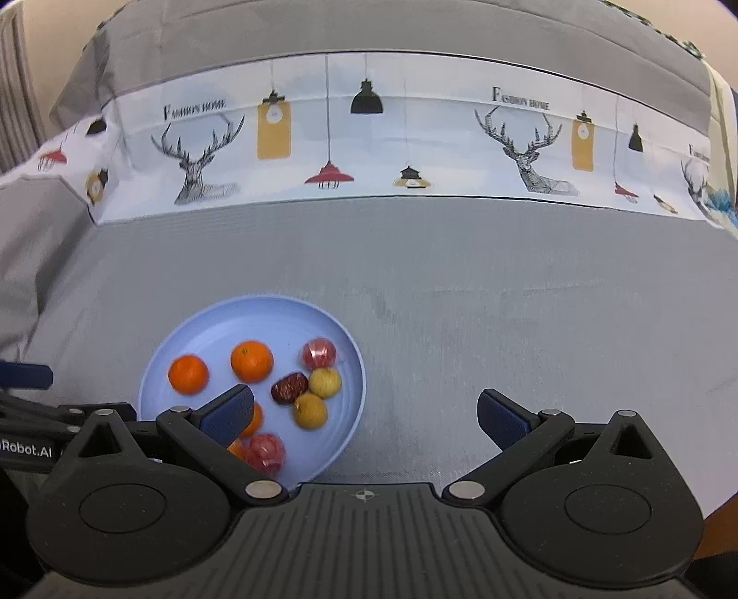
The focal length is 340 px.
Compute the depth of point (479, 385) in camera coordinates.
~289 millimetres

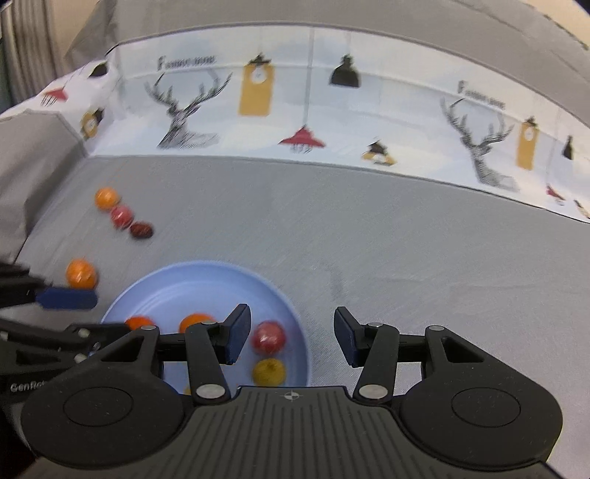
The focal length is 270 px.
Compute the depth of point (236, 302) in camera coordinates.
~259 millimetres

